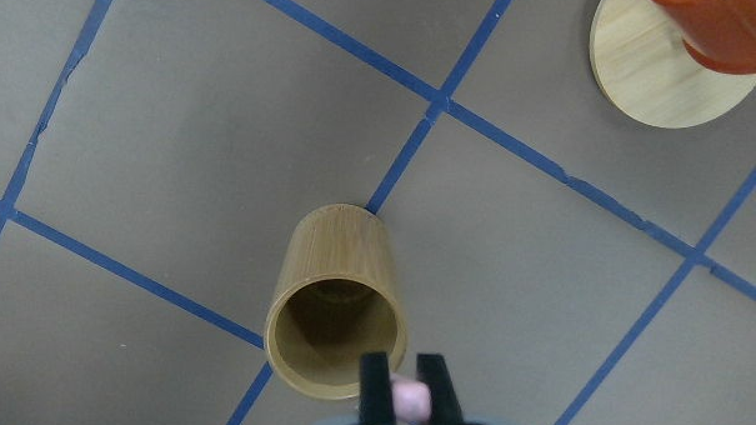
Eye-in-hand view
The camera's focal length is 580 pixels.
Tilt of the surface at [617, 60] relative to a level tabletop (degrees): 1
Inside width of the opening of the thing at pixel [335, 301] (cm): 8
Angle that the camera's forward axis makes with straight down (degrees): 18
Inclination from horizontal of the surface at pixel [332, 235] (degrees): 89
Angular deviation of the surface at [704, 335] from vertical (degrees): 90
